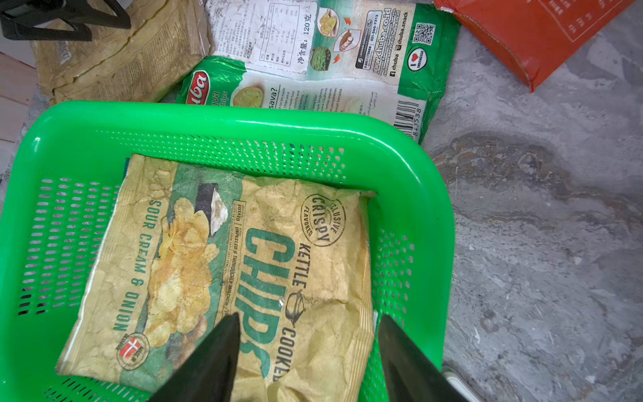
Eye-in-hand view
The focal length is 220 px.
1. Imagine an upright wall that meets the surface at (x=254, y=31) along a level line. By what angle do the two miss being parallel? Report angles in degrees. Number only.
84
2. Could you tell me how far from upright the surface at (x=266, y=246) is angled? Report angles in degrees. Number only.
83
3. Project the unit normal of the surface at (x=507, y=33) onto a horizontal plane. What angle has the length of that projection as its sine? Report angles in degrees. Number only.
9
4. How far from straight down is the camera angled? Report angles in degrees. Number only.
11
